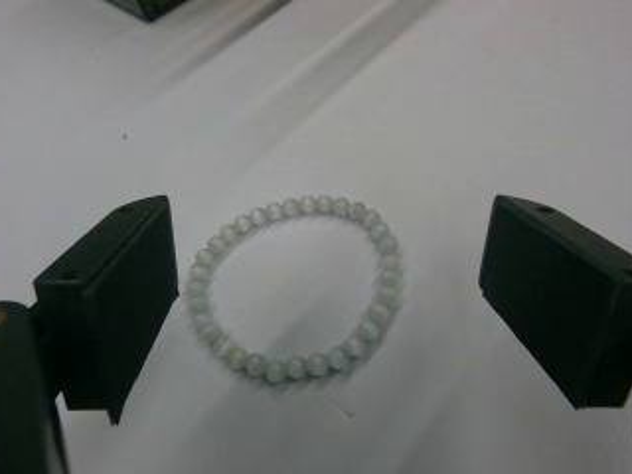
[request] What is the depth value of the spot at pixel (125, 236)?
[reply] 3 in
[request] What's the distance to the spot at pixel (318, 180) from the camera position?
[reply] 6 in
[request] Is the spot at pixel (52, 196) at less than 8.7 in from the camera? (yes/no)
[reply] Yes
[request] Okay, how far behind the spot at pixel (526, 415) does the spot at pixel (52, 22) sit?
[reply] 6 in
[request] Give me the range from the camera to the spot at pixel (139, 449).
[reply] 4 in
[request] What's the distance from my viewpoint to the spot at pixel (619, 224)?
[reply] 5 in
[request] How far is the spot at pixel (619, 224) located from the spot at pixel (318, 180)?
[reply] 4 in
